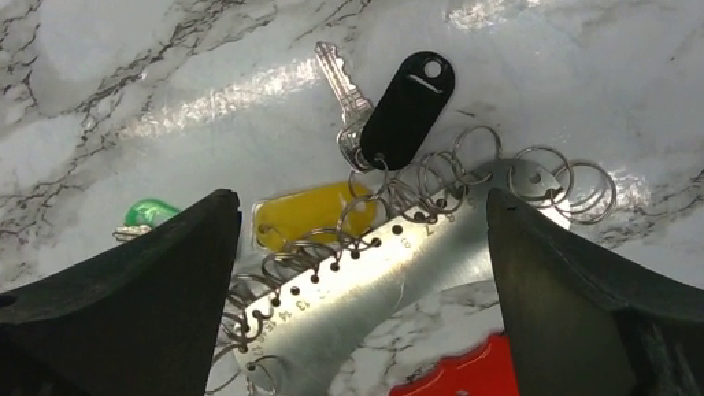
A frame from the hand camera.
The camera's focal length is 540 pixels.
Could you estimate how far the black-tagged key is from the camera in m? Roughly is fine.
The estimated depth of the black-tagged key from the camera is 0.20 metres.
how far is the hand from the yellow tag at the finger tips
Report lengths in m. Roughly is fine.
Straight-line range from the fingertips to the yellow tag: 0.08 metres.
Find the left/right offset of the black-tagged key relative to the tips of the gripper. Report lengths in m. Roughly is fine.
The left/right displacement of the black-tagged key relative to the tool tip is 0.02 metres right.
